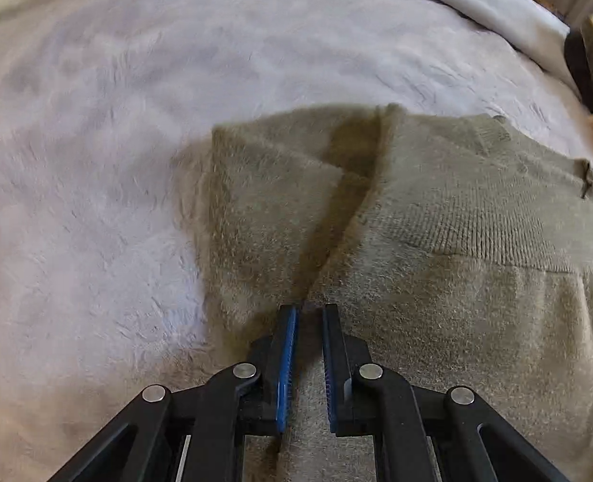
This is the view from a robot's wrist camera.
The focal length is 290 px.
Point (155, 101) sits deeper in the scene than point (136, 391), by 4.5 centimetres.
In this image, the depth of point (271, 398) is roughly 7.3 centimetres.
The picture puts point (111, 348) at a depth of 10.2 centimetres.
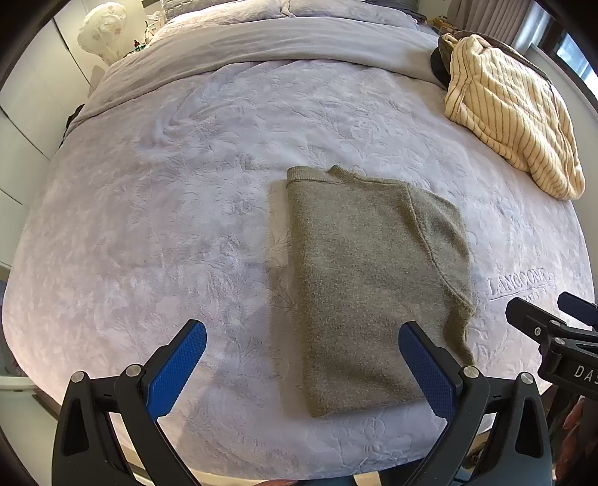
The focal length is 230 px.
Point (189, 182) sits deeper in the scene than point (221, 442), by 12.6 centimetres.
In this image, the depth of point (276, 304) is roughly 27.5 centimetres.
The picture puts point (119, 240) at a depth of 29.6 centimetres.
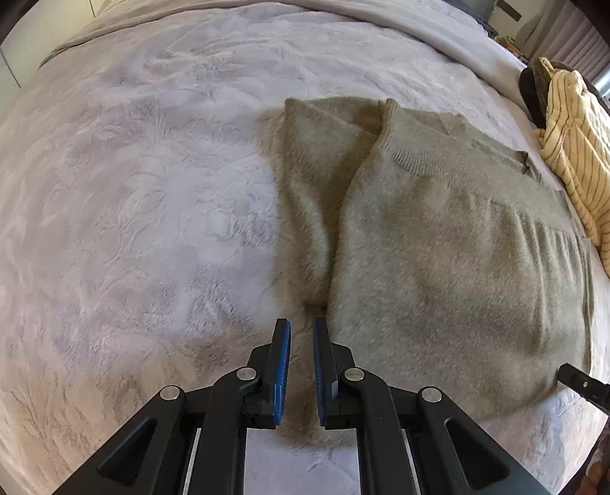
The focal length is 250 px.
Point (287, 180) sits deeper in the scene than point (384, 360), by 3.7 centimetres.
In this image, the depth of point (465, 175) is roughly 19.6 centimetres.
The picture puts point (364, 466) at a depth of 4.1 centimetres.
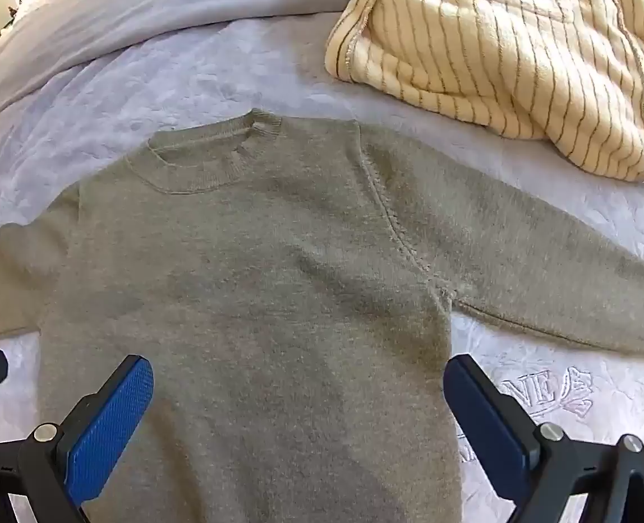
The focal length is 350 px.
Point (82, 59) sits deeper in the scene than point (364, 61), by 11.2 centimetres.
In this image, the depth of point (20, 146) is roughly 41.4 centimetres.
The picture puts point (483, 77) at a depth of 30.3 centimetres.
